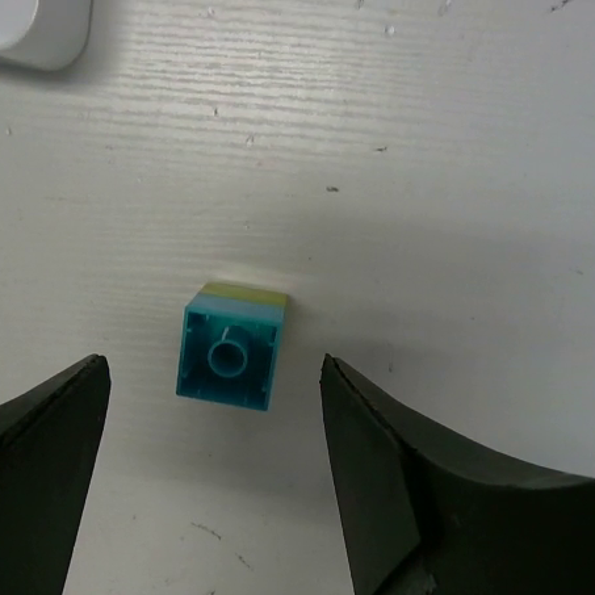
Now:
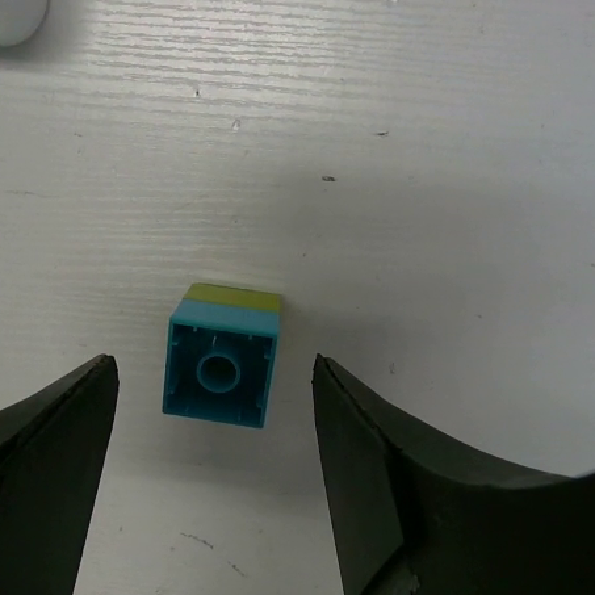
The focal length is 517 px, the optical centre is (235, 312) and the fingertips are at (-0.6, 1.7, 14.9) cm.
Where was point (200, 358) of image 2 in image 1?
[211, 345]
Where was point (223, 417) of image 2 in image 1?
[231, 399]
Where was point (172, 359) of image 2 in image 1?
[186, 344]
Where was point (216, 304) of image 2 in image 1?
[227, 297]
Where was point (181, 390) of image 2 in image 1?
[194, 374]
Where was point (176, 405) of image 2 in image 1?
[189, 387]
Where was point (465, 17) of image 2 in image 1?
[455, 47]
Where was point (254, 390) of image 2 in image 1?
[259, 376]
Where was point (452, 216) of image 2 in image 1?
[446, 225]
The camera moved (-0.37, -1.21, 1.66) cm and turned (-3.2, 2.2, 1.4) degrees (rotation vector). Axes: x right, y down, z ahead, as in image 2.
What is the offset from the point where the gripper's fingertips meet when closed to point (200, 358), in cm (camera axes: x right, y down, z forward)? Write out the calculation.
Match in image 1: (211, 345)
Lens distortion: small
With the camera's turn undone = (211, 345) rotated by (3.2, -2.2, -1.4) degrees = (192, 317)
Disparity in y = 317 − 358 = -41 px
Pixels from centre = 317 − 312 = 5 px
Depth = (focal length × move down − pixels from centre × move ahead) ÷ disparity = (517 × (-1.21) − 5 × 1.66) ÷ (-41) = (-625.57 − 8.3) ÷ (-41) = -633.87 ÷ (-41) = 15.5 cm
Right of the camera = (x − centre x) × depth ÷ focal length = (200 − 235) × 15.5 ÷ 517 = -1.0 cm
Down from the camera = (y − centre y) × depth ÷ focal length = (358 − 312) × 15.5 ÷ 517 = 1.4 cm
Offset = (right, down, depth) − fingertips = (-1.0, 1.4, 15.5) − (-0.6, 1.7, 14.9) = (-0.4, -0.3, 0.6) cm
If I closed now, would that point be between the fingertips? maybe
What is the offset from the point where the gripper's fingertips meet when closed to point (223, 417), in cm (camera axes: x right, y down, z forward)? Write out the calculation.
Match in image 1: (231, 399)
Lens distortion: small
With the camera's turn undone = (231, 399) rotated by (3.2, -2.2, -1.4) degrees = (213, 370)
Disparity in y = 370 − 417 = -47 px
Pixels from centre = 370 − 312 = 58 px
Depth = (focal length × move down − pixels from centre × move ahead) ÷ disparity = (517 × (-1.21) − 58 × 1.66) ÷ (-47) = (-625.57 − 96.28) ÷ (-47) = -721.85 ÷ (-47) = 15.4 cm
Right of the camera = (x − centre x) × depth ÷ focal length = (223 − 235) × 15.4 ÷ 517 = -0.4 cm
Down from the camera = (y − centre y) × depth ÷ focal length = (417 − 312) × 15.4 ÷ 517 = 3.1 cm
Offset = (right, down, depth) − fingertips = (-0.4, 3.1, 15.4) − (-0.6, 1.7, 14.9) = (0.2, 1.4, 0.5) cm
If I closed now, would that point be between the fingertips? maybe
